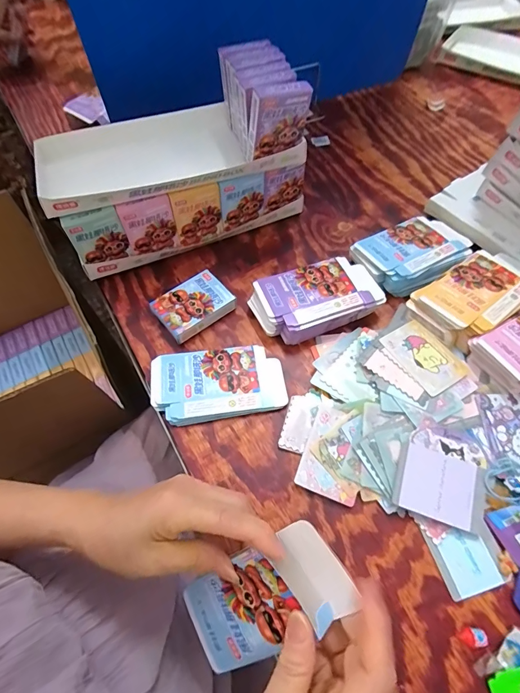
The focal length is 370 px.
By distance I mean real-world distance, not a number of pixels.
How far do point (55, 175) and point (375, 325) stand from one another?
1.650 feet

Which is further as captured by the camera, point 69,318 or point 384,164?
point 69,318

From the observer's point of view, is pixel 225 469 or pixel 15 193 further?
pixel 15 193

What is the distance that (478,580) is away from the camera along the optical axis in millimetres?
337

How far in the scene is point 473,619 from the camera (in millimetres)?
324

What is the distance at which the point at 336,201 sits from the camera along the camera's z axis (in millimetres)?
606

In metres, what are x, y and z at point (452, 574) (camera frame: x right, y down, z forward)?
(0.179, 0.212, 0.341)

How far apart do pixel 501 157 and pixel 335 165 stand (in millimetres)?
260

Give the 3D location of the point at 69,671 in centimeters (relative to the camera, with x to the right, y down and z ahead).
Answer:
(-11.5, 19.7, 22.2)

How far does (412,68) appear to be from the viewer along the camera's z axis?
0.798 meters

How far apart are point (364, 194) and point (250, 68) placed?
262 millimetres

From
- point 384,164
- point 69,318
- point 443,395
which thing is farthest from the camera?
point 69,318

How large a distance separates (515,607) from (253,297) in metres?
0.406

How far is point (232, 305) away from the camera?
484mm

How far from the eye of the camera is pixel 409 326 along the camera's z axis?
1.487ft

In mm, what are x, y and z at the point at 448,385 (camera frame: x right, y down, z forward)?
(210, 43, 410)

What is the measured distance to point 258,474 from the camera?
1.281ft

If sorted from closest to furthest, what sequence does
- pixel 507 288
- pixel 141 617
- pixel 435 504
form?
1. pixel 141 617
2. pixel 435 504
3. pixel 507 288

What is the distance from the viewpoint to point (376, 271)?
48.4cm

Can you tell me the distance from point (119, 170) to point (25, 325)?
404 mm

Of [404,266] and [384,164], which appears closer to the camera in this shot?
[404,266]

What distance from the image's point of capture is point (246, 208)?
0.528m

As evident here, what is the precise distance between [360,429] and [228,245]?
329mm
